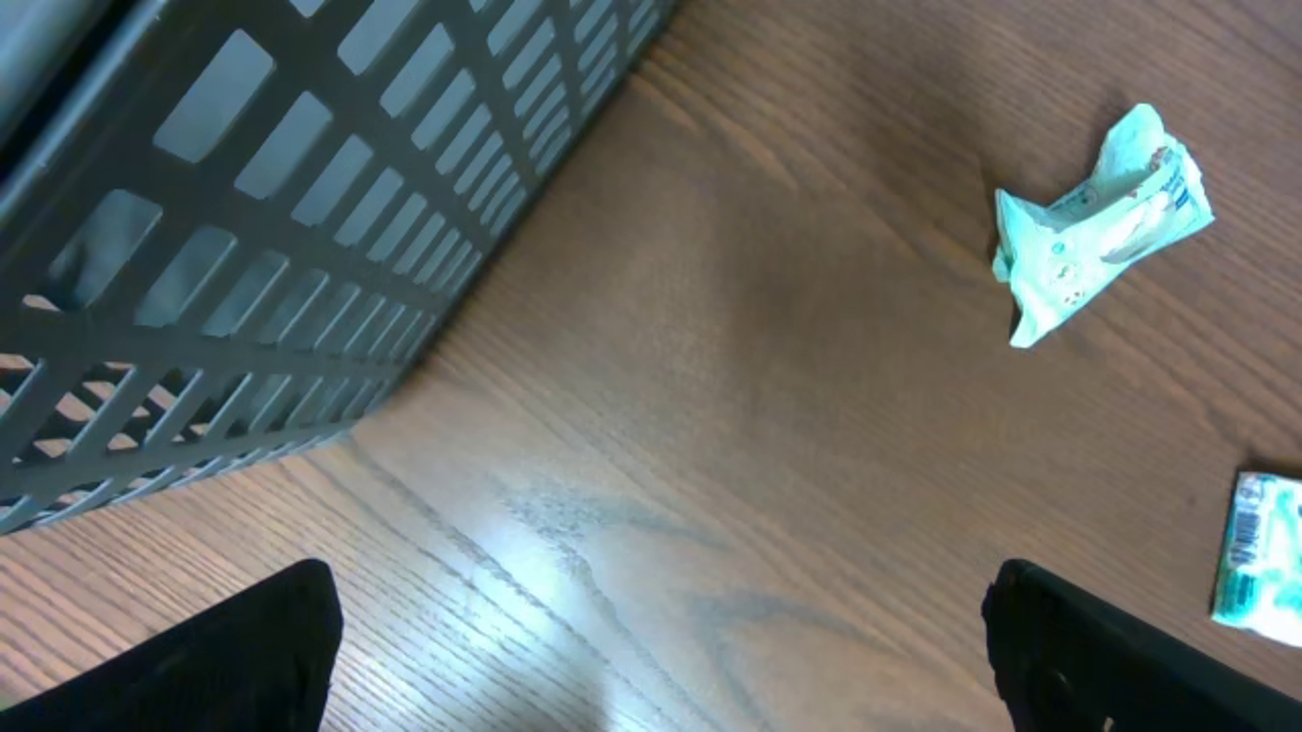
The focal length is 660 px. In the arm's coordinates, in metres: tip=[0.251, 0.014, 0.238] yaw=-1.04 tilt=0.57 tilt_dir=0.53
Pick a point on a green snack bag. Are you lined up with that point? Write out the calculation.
Green snack bag: pixel (1258, 578)
Going straight down, the gripper lands at: (654, 488)
Offset right in the picture ≈ 0.303 m
Offset up in the picture ≈ -0.042 m
Picture right, in the arm's axes = (cos(yaw), sin(yaw)) = (cos(-1.04), sin(-1.04)) = (0.506, -0.862)
Picture up, in the arm's axes = (-sin(yaw), cos(yaw)) = (0.862, 0.506)
Move = offset right * picture right + offset up * picture up = 0.303 * (0.506, -0.862) + (-0.042) * (0.862, 0.506) = (0.117, -0.282) m
New position = tip + move = (0.251, 0.014) + (0.117, -0.282) = (0.368, -0.268) m
Length of the move = sqrt(0.117^2 + (-0.282)^2) = 0.305 m
Lined up (within 0.02 m)? 0.305 >= 0.02, so no
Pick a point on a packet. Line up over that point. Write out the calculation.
Packet: pixel (1073, 242)
Going straight down, the gripper lands at: (654, 488)
Offset right in the picture ≈ 0.195 m
Offset up in the picture ≈ 0.117 m
Picture right, in the arm's axes = (cos(yaw), sin(yaw)) = (cos(-1.04), sin(-1.04)) = (0.506, -0.862)
Picture up, in the arm's axes = (-sin(yaw), cos(yaw)) = (0.862, 0.506)
Move = offset right * picture right + offset up * picture up = 0.195 * (0.506, -0.862) + 0.117 * (0.862, 0.506) = (0.200, -0.109) m
New position = tip + move = (0.251, 0.014) + (0.200, -0.109) = (0.451, -0.095) m
Length of the move = sqrt(0.200^2 + (-0.109)^2) = 0.228 m
Lined up before the move (within 0.02 m)? 0.228 >= 0.02, so no
